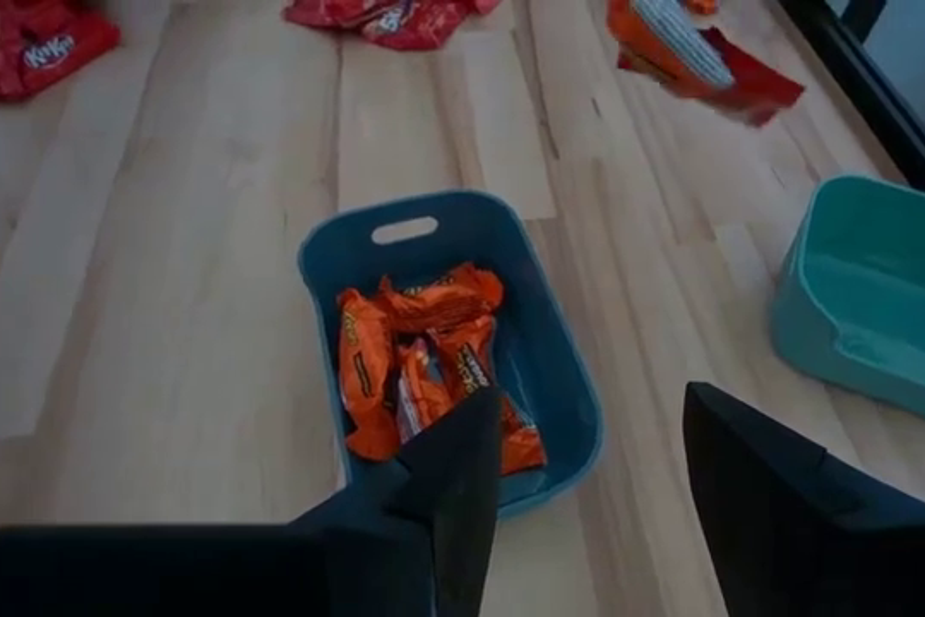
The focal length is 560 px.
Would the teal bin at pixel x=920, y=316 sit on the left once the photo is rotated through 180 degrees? Yes.
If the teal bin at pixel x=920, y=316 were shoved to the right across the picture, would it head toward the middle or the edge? The edge.
